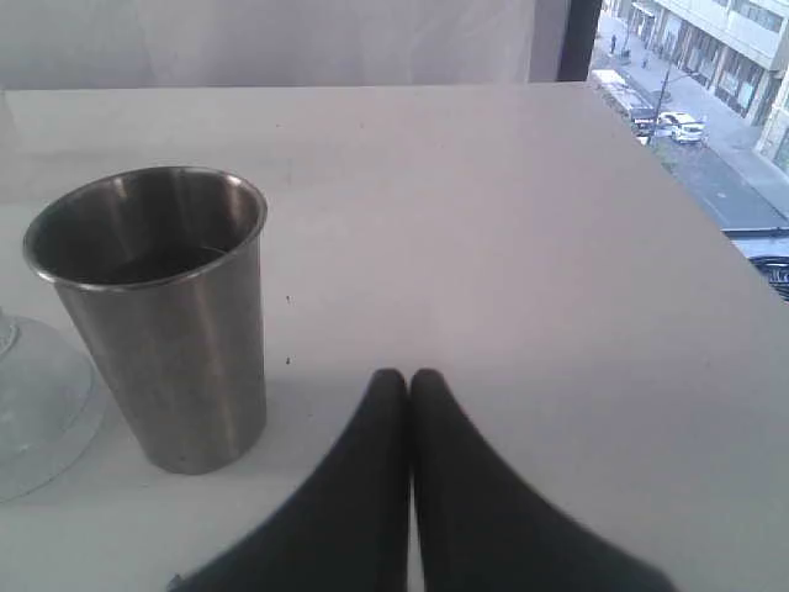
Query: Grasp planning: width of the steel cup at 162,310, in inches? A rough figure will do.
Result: 3
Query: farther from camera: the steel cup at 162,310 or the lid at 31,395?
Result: lid
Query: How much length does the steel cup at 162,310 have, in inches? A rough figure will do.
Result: 6
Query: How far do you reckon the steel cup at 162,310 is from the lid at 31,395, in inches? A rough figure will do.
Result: 5
